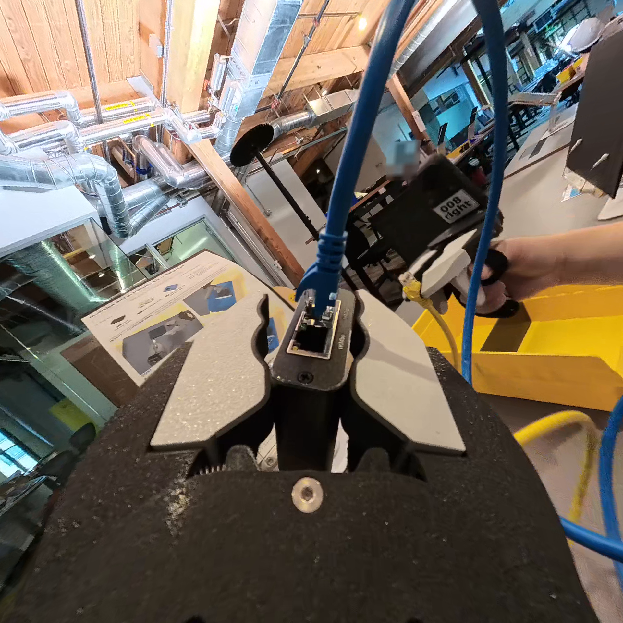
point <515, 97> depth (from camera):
1736 mm
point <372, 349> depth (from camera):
90 mm
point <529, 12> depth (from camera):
4393 mm
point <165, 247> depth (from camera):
4348 mm
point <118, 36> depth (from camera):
2268 mm
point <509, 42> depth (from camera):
4737 mm
